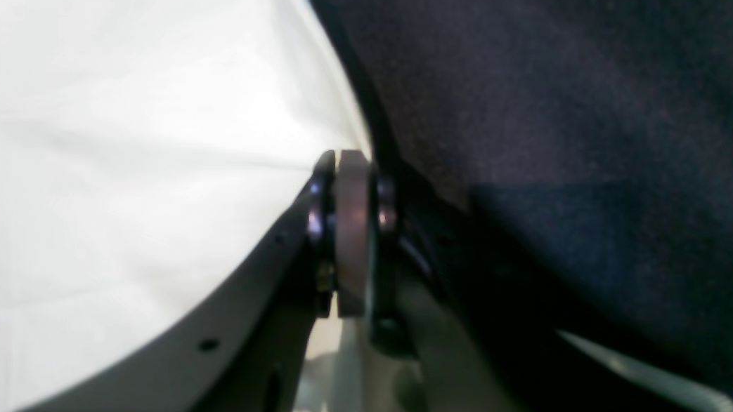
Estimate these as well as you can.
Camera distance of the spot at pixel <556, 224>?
About 10.4 cm

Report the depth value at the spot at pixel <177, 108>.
About 14.0 cm

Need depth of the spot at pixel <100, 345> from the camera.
About 16.7 cm

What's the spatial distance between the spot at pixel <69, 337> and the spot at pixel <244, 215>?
About 11.5 cm

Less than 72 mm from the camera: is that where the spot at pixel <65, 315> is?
No

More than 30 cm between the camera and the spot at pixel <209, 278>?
No

